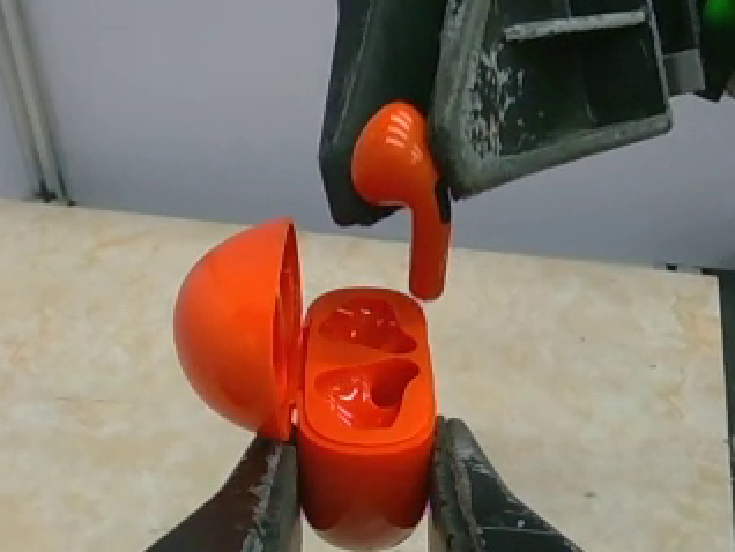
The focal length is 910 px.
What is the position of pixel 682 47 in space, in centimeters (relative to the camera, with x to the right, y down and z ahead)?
(6.9, -5.0, 19.9)

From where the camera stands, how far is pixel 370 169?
0.443ft

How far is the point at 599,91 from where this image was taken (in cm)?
18.1

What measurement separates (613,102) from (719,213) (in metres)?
0.688

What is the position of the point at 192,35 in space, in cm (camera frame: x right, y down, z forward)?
(-16.5, -22.6, 86.4)

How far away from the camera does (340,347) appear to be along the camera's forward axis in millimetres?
141

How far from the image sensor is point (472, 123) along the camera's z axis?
0.139 metres

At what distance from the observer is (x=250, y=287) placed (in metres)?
0.127

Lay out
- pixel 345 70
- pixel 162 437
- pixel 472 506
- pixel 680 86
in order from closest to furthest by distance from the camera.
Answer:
pixel 472 506, pixel 345 70, pixel 680 86, pixel 162 437

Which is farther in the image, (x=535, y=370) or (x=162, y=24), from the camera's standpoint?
(x=162, y=24)

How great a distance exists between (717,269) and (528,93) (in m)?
0.743

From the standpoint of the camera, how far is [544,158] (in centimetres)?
15.8

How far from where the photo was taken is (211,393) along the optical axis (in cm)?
12.6

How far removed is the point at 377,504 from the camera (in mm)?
125

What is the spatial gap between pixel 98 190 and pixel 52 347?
1.046 ft

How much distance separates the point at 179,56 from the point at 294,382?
0.800 m

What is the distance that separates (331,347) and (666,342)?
0.598m

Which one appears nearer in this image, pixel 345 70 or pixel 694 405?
pixel 345 70

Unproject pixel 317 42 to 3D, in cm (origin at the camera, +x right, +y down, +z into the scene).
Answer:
(-4.5, -21.2, 83.5)

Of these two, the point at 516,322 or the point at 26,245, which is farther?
the point at 26,245

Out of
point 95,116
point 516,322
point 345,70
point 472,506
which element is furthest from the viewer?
point 95,116

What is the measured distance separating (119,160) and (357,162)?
0.869m

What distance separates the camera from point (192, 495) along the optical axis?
0.565 metres
